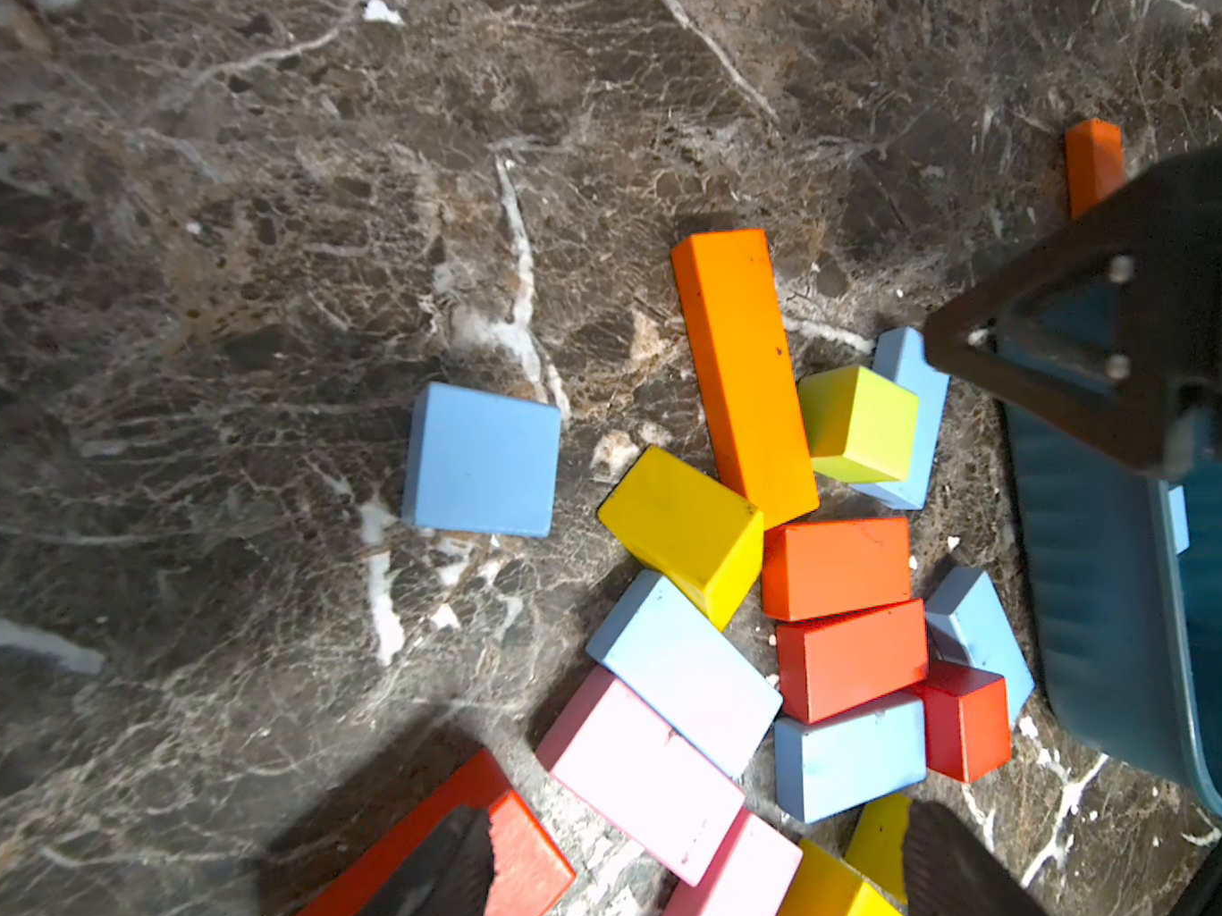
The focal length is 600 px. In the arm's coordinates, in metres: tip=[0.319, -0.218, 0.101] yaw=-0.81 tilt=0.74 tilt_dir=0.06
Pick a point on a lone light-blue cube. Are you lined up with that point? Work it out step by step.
Lone light-blue cube: at (483, 460)
Going straight down, the gripper lands at: (533, 704)
Gap right in the picture ≈ -0.022 m
Gap up in the picture ≈ 0.060 m
Picture right, in the arm's axes = (cos(yaw), sin(yaw)) = (cos(-0.81), sin(-0.81)) = (0.689, -0.724)
Picture up, in the arm's axes = (-sin(yaw), cos(yaw)) = (0.724, 0.689)
Move = gap right · picture right + gap up · picture up = -0.022 · (0.689, -0.724) + 0.060 · (0.724, 0.689) = (0.028, 0.057) m
Goal = tip + move = (0.319, -0.218) + (0.028, 0.057) = (0.347, -0.161) m
Distance to move = √(0.028² + 0.057²) = 0.064 m
Lined up (within 0.02 m)? 0.064 ≥ 0.02, so no
